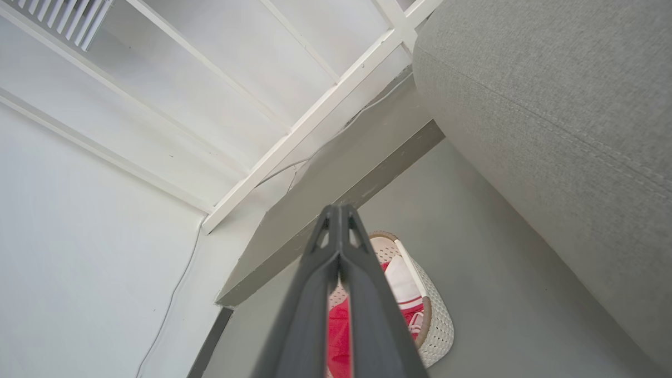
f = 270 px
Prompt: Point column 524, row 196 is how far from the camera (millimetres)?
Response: 266 millimetres

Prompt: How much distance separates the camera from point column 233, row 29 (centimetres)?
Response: 81.4 centimetres

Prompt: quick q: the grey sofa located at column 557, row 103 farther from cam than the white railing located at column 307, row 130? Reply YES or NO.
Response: NO

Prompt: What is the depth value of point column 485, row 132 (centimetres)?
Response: 28.0 centimetres

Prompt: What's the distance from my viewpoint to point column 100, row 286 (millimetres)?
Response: 732 millimetres

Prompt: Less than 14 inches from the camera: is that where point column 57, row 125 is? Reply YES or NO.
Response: NO

